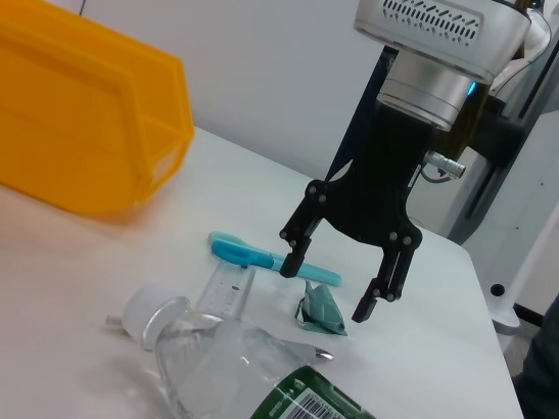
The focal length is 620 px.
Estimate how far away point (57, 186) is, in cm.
44.7
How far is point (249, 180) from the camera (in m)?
0.717
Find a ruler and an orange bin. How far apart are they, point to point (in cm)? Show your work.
Ruler: at (227, 288), depth ≈ 45.8 cm
Orange bin: at (82, 125), depth ≈ 42.4 cm
Offset across the image ≈ 15.1 cm
Depth offset = 45.8 - 42.4 = 3.4 cm
Distance = √(offset across the image² + depth offset²) = √(15.1² + 3.4²) = 15.5 cm
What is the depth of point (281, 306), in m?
0.467
